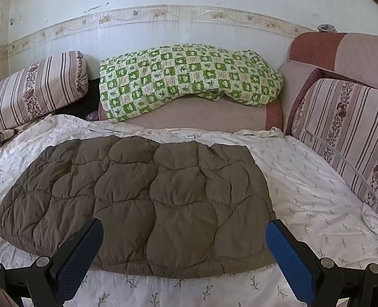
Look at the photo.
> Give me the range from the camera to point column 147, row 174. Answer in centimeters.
About 34.4 centimeters from the camera.
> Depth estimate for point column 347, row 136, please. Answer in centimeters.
48.7 centimeters or so.
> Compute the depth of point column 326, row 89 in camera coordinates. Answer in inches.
Somewhere near 23.9 inches.
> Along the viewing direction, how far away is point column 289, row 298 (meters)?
The camera is 0.211 meters from point column 289, row 298.
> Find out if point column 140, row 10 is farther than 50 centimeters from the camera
Yes.
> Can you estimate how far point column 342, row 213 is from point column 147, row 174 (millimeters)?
The distance is about 478 millimeters.
